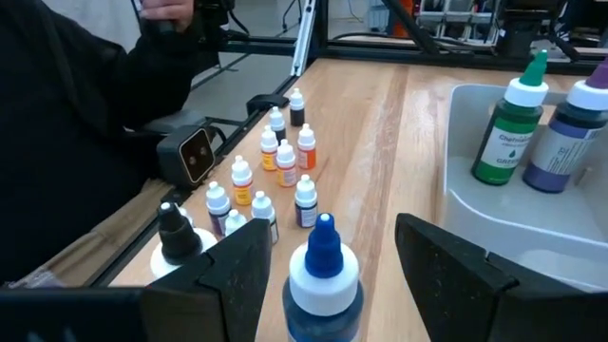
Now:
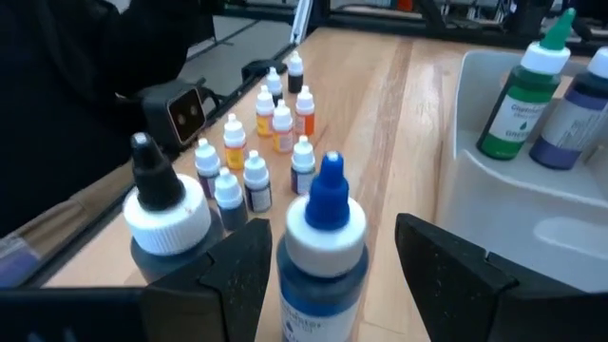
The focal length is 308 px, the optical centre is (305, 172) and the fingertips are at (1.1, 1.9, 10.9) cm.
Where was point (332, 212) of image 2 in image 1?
[328, 263]
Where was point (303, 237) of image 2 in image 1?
[304, 284]
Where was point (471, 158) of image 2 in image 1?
[458, 198]
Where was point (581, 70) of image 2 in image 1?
[561, 101]
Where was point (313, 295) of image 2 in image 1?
[316, 333]
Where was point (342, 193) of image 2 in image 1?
[335, 246]
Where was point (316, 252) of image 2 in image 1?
[316, 296]
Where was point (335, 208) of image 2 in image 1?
[330, 259]
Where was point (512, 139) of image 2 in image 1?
[503, 165]
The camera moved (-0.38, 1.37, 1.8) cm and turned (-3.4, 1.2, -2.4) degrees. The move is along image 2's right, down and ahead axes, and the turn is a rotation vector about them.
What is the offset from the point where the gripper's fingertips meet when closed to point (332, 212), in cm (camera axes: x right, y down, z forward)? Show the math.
Match in image 1: (328, 263)
Lens distortion: small
With the camera's turn undone = (328, 263) rotated by (3.4, -1.2, 2.4) degrees = (318, 244)
Shift in y = 244 - 212 = 32 px
Pixels from centre = 244 - 172 = 72 px
Depth = (focal length * move down - pixels from centre * move ahead) / shift = (308 * 1.37 - 72 * 1.8) / 32 = (421.96 - 129.6) / 32 = 292.36 / 32 = 9.1 cm
Right of the camera = (x - centre x) * depth / focal length = (332 - 305) * 9.1 / 308 = 0.8 cm
Down from the camera = (y - centre y) * depth / focal length = (212 - 172) * 9.1 / 308 = 1.2 cm
Offset = (right, down, depth) - fingertips = (0.8, 1.2, 9.1) - (1.1, 1.9, 10.9) = (-0.3, -0.7, -1.8) cm
Would closing now pinch that exact spot? maybe
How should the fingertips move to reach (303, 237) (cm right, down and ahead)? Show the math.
Match in image 1: (304, 284)
Lens distortion: small
With the camera's turn undone = (304, 284) rotated by (3.4, -1.2, 2.4) degrees = (293, 263)
Shift in y = 263 - 237 = 26 px
Pixels from centre = 263 - 172 = 91 px
Depth = (focal length * move down - pixels from centre * move ahead) / shift = (308 * 1.37 - 91 * 1.8) / 26 = (421.96 - 163.8) / 26 = 258.16 / 26 = 9.9 cm
Right of the camera = (x - centre x) * depth / focal length = (303 - 305) * 9.9 / 308 = -0.1 cm
Down from the camera = (y - centre y) * depth / focal length = (237 - 172) * 9.9 / 308 = 2.1 cm
Offset = (right, down, depth) - fingertips = (-0.1, 2.1, 9.9) - (1.1, 1.9, 10.9) = (-1.2, 0.2, -1.0) cm
Would closing now pinch that exact spot? yes
